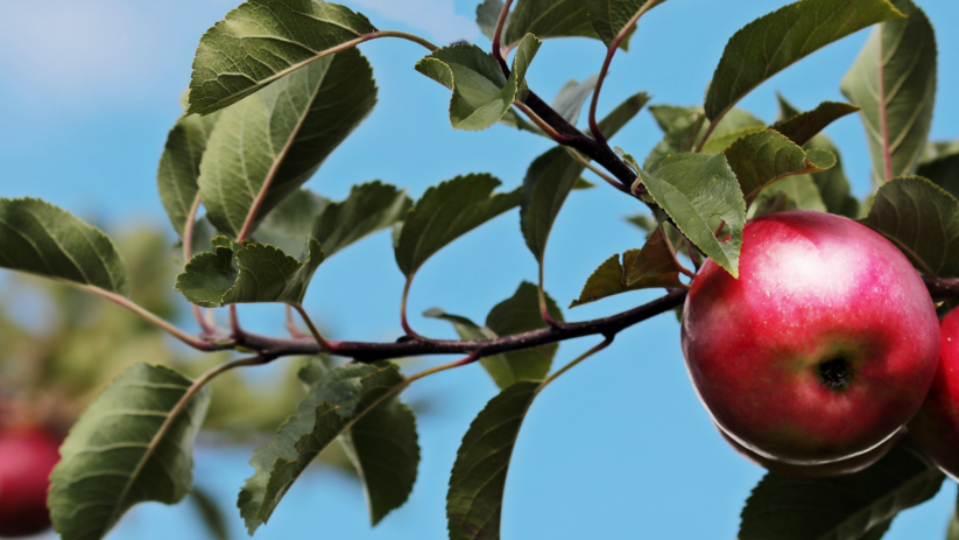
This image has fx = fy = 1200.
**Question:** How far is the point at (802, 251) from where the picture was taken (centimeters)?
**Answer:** That's 31.6 centimeters.

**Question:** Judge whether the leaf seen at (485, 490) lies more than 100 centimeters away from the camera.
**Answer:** nope

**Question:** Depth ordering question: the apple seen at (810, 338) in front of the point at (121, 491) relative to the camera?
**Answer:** yep

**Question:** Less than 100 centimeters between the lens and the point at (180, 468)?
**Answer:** yep

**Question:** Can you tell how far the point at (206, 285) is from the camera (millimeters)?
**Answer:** Looks like 325 millimeters.

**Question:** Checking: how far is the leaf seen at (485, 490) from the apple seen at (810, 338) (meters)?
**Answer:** Approximately 0.126 meters.

